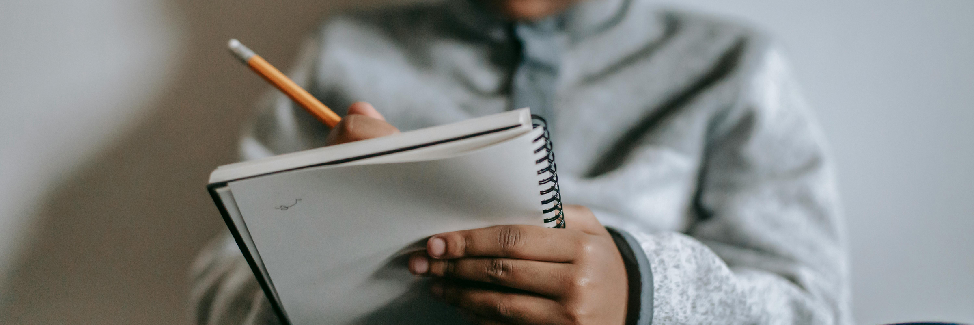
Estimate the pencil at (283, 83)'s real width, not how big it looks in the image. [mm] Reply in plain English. I'd estimate 7 mm.
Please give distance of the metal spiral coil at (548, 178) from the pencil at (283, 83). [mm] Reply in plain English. Best guess: 151 mm.
